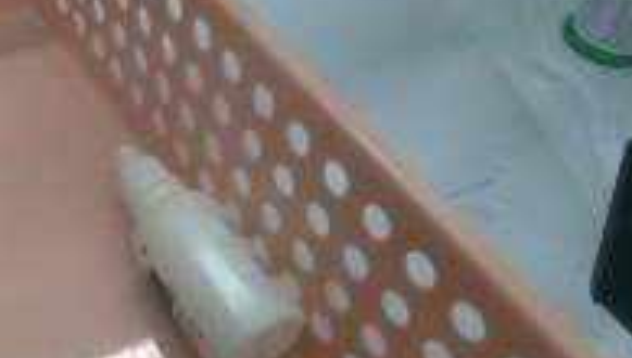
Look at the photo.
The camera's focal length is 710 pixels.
In the real scene, the spot at [627, 53] and the spot at [337, 301] are separated by 8.9 inches, point to point.
Between the spot at [63, 314] and the spot at [627, 53], the one that comes first in depth is the spot at [63, 314].
From where the picture was taken, the spot at [337, 301] is about 7.3 inches away.
The spot at [141, 294] sits 8.4 inches from the camera.
Between the spot at [76, 63] and the spot at [239, 193], the greater distance from the camera belongs to the spot at [76, 63].
Measured from the camera, the spot at [219, 248] is 7.7 inches away.
The direct distance between the spot at [141, 294] and the spot at [63, 314] works out to 1.0 inches.
